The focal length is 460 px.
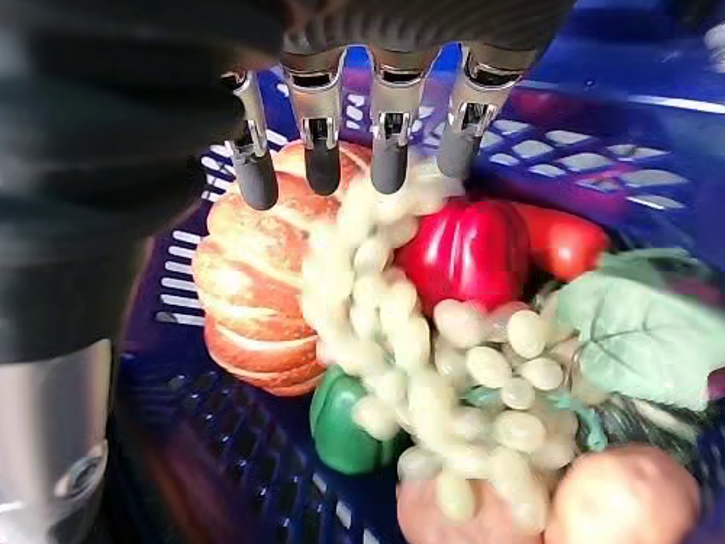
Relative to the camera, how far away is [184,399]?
13.65 inches

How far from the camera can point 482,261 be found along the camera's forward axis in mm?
272

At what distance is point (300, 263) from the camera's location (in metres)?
0.304

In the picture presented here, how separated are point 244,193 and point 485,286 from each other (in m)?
0.160

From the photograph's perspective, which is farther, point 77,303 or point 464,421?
point 464,421

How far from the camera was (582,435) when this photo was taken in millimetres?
254

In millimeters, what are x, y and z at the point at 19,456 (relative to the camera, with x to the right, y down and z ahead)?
(-46, 25, 59)

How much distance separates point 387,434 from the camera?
0.968 ft

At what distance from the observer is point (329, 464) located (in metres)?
0.331

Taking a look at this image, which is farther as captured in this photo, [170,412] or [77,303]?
[170,412]

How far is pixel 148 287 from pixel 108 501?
0.203 metres

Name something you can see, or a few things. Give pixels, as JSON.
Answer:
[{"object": "red bell pepper", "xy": [467, 250]}, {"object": "leafy green vegetable", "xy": [641, 338]}]

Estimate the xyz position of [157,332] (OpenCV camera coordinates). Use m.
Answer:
(-0.181, 0.055, 0.397)

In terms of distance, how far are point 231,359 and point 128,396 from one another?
77 mm

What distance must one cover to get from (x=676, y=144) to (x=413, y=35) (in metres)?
0.142

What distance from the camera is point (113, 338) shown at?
2.46 inches

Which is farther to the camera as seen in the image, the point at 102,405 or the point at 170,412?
the point at 170,412

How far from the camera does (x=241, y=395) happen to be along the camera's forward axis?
1.235 ft
